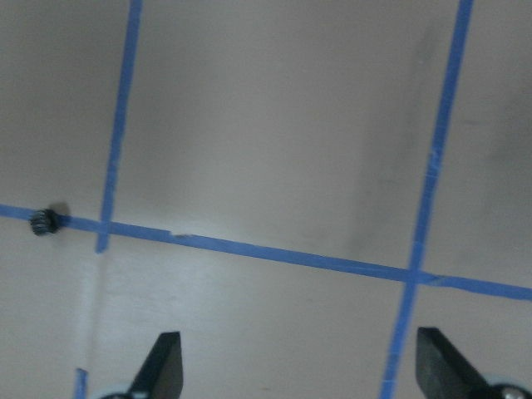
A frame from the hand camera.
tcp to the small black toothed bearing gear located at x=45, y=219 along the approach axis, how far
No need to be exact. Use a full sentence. For the fingertips to be even with the small black toothed bearing gear located at x=45, y=219, the arm must advance 0.15 m.
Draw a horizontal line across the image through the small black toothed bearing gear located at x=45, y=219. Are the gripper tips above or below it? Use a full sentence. The gripper tips appear below the small black toothed bearing gear located at x=45, y=219 in the image.
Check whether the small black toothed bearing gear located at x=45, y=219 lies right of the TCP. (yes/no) no
